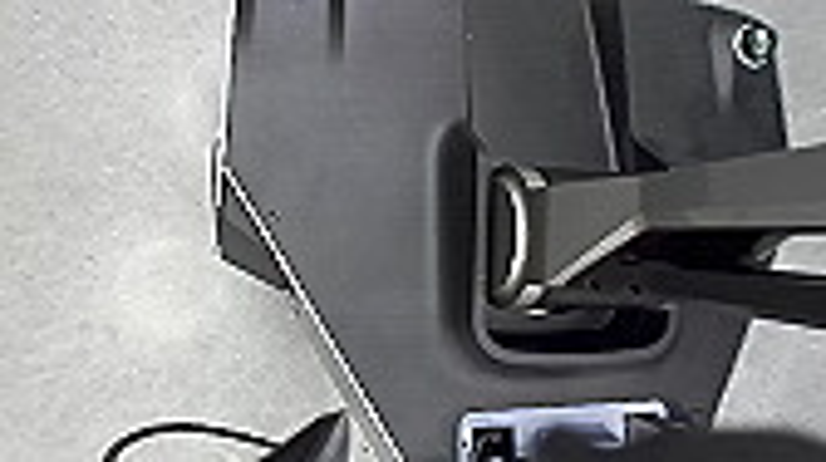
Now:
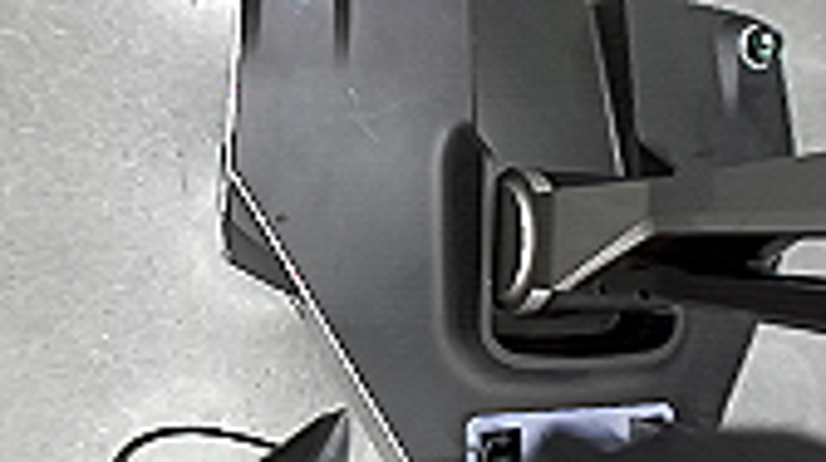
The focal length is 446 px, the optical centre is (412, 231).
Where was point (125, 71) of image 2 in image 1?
[117, 65]
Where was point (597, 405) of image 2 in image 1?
[591, 401]
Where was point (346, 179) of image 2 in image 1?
[340, 175]
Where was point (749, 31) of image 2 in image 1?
[743, 31]
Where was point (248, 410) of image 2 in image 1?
[242, 405]
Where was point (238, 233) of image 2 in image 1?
[229, 228]
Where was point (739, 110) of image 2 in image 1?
[734, 107]
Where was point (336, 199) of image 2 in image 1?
[330, 194]
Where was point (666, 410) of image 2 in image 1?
[659, 406]
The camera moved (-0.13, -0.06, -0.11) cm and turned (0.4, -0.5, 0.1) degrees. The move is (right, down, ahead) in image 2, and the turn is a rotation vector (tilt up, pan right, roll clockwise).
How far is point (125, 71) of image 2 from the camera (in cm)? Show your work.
Same point in image 1: (117, 65)
Lens distortion: small
Corrected for the turn = (117, 65) rotated by (-0.4, 0.5, -0.1) degrees = (123, 70)
Disparity in x = 123 - 125 = -2 px, too small to triangulate
Depth ≈ 65.8 cm
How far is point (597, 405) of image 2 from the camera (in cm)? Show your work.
Same point in image 1: (591, 401)
Lens distortion: small
Corrected for the turn = (591, 401) rotated by (-0.4, 0.5, -0.1) degrees = (596, 405)
Disparity in x = 596 - 597 = -1 px, too small to triangulate
Depth ≈ 43.5 cm
